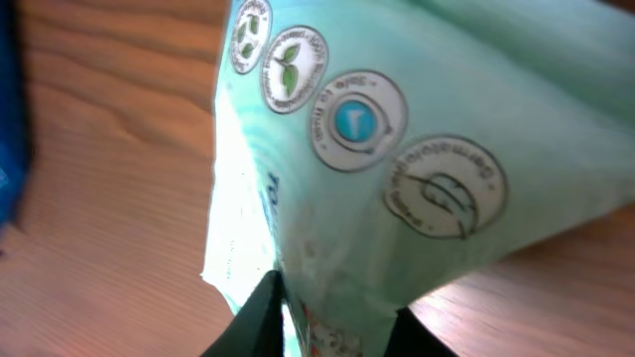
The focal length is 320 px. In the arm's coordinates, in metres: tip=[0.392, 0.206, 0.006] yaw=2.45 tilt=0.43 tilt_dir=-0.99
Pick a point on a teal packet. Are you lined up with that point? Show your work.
Teal packet: at (427, 118)
Where the gripper would land: (313, 295)
Error right in the picture ≈ 0.026 m
Error up in the picture ≈ 0.053 m
Picture right, in the arm's axes = (cos(yaw), sin(yaw)) = (cos(2.45), sin(2.45)) = (-0.770, 0.638)
Picture up, in the arm's axes = (-sin(yaw), cos(yaw)) = (-0.638, -0.770)
Move = error right × picture right + error up × picture up = 0.026 × (-0.770, 0.638) + 0.053 × (-0.638, -0.770) = (-0.054, -0.024) m
Goal = tip + move = (0.392, 0.206) + (-0.054, -0.024) = (0.338, 0.182) m
Length of the move = √((-0.054)² + (-0.024)²) = 0.059 m
Lined up (within 0.02 m)? 0.059 ≥ 0.02, so no
